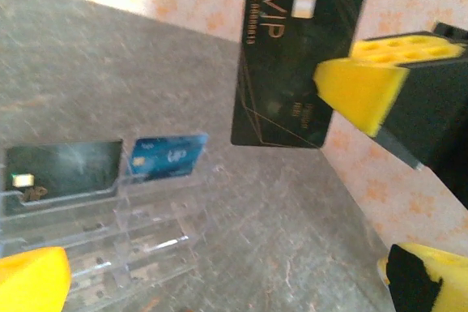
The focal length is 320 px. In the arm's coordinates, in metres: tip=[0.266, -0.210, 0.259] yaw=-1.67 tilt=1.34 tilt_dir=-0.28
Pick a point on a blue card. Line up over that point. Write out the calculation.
Blue card: pixel (165, 157)
Where the gripper would land: below the image
Gap right in the image ≈ 0.028 m
Gap up in the image ≈ 0.179 m
Image right, in the arm's axes = (cos(yaw), sin(yaw)) = (cos(-1.67), sin(-1.67)) = (-0.099, -0.995)
Image up, in the arm's axes = (-sin(yaw), cos(yaw)) = (0.995, -0.099)
Move = gap right × image right + gap up × image up = 0.028 × (-0.099, -0.995) + 0.179 × (0.995, -0.099) = (0.175, -0.046) m
Goal = tip + move = (0.266, -0.210) + (0.175, -0.046) = (0.441, -0.256) m
Distance to move = √(0.175² + (-0.046)²) = 0.181 m
Lined up before moving (within 0.02 m)? 0.181 ≥ 0.02, so no
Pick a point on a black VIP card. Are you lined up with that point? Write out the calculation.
Black VIP card: pixel (299, 22)
Where the gripper would land: below the image
Gap right in the image ≈ 0.008 m
Gap up in the image ≈ 0.096 m
Image right, in the arm's axes = (cos(yaw), sin(yaw)) = (cos(-1.67), sin(-1.67)) = (-0.099, -0.995)
Image up, in the arm's axes = (-sin(yaw), cos(yaw)) = (0.995, -0.099)
Move = gap right × image right + gap up × image up = 0.008 × (-0.099, -0.995) + 0.096 × (0.995, -0.099) = (0.095, -0.017) m
Goal = tip + move = (0.266, -0.210) + (0.095, -0.017) = (0.361, -0.227) m
Distance to move = √(0.095² + (-0.017)²) = 0.097 m
Lined up (within 0.02 m)? 0.097 ≥ 0.02, so no
